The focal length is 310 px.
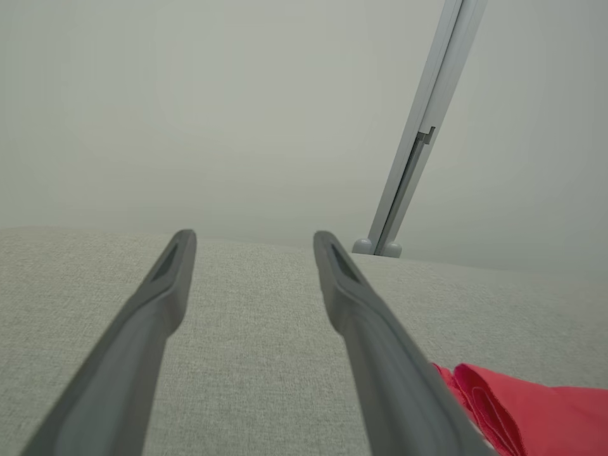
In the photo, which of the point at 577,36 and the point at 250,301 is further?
the point at 577,36

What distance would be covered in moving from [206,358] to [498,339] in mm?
268

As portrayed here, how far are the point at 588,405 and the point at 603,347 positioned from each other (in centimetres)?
15.6

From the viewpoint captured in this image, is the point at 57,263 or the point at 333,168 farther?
the point at 333,168

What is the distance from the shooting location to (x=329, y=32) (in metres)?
0.533

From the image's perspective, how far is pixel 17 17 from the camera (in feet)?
1.494

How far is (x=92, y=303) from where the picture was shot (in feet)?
0.816

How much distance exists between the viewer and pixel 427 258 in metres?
0.785

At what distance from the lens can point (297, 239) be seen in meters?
0.724

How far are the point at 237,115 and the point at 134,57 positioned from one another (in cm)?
21.1

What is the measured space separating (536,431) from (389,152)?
1.743 feet

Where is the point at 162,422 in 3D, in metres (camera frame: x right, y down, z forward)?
(-0.085, 0.119, 0.179)

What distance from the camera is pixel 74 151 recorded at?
1.893 feet

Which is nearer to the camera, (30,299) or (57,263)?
(30,299)

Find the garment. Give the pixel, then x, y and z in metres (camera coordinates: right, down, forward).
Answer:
[556,412], at (0.158, 0.116, 0.208)

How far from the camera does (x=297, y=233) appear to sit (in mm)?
718

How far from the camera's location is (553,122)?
651mm

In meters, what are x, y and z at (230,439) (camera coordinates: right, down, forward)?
(-0.043, 0.126, 0.181)
